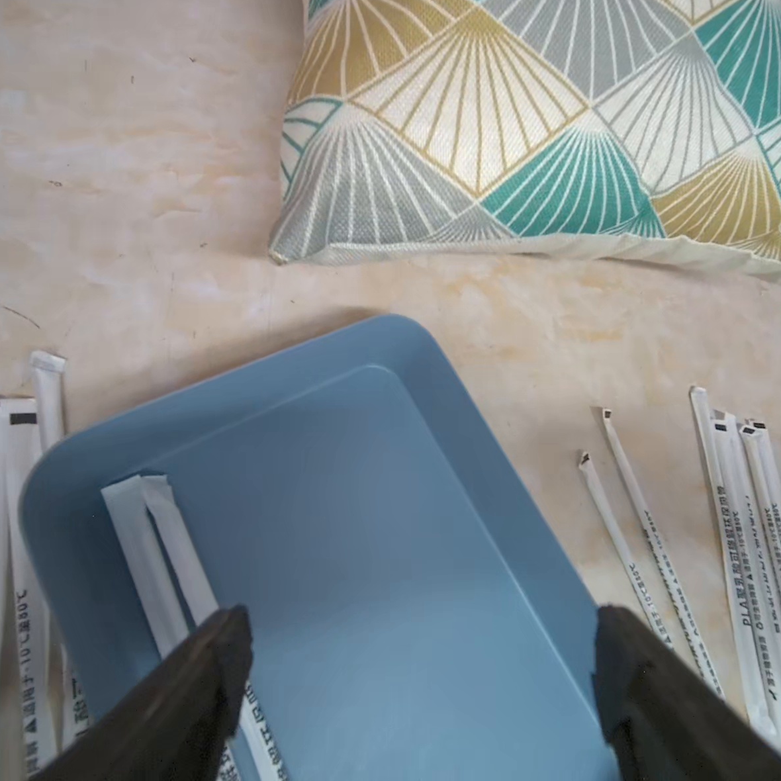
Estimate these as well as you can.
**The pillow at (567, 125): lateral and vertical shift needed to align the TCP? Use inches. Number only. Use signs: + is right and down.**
[2.9, -3.7]

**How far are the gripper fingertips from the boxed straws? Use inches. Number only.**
5.8

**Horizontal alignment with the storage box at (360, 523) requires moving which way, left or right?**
left

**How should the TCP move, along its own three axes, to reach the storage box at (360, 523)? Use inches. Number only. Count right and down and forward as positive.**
[-1.1, 3.0, 4.3]

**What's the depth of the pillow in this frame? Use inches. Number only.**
8.6

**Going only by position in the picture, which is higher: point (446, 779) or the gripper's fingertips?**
the gripper's fingertips

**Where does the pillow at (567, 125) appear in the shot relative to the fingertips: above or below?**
above

